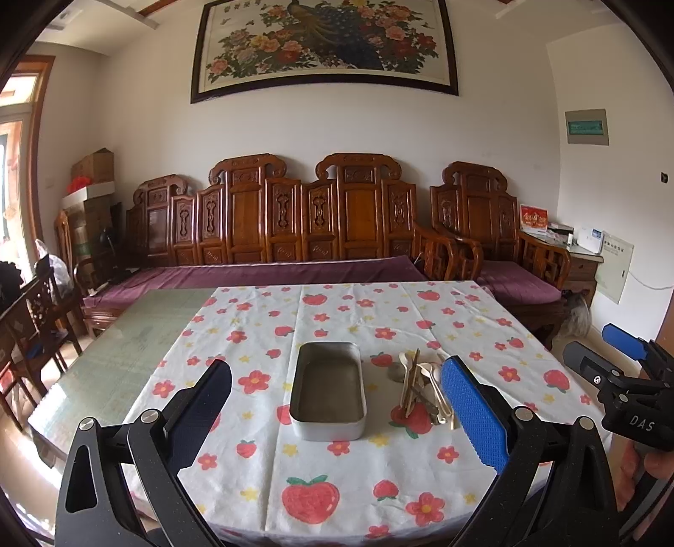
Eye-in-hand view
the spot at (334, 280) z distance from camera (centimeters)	124.6
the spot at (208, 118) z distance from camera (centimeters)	138.0
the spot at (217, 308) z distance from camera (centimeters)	78.3
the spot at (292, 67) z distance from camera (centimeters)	127.6
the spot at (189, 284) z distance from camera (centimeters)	124.4
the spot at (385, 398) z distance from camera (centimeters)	44.9
